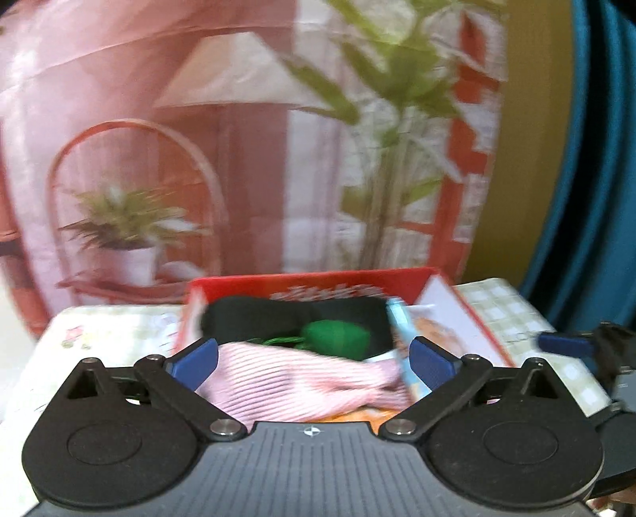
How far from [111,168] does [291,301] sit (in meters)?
0.430

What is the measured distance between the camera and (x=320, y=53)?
14.76 inches

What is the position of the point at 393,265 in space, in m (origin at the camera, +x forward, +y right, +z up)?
(0.572, 0.161, 0.005)

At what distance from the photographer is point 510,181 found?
1.636 ft

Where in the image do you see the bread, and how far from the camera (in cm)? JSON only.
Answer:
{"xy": [433, 330], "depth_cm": 30.4}

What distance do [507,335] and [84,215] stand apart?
2.765ft

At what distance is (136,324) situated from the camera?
42.2 cm

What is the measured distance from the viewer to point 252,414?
0.610 ft

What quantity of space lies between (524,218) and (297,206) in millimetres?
508

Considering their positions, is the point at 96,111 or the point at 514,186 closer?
the point at 96,111

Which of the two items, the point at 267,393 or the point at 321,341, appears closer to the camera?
the point at 267,393

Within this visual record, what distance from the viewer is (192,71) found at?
0.373m

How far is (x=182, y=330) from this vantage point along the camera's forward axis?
0.250m

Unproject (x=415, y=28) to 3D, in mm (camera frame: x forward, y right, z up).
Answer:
(349, 170, 396)

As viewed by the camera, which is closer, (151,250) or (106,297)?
(151,250)

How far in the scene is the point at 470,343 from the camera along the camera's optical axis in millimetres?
284

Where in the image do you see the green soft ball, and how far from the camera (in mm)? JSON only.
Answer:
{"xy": [334, 334], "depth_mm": 230}

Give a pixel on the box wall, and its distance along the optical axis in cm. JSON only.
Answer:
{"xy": [350, 278], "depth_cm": 34.5}

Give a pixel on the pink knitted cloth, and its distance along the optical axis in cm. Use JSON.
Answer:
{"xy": [301, 385], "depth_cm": 20.3}

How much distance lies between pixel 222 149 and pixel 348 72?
0.240 meters

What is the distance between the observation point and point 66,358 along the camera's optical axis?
0.327m
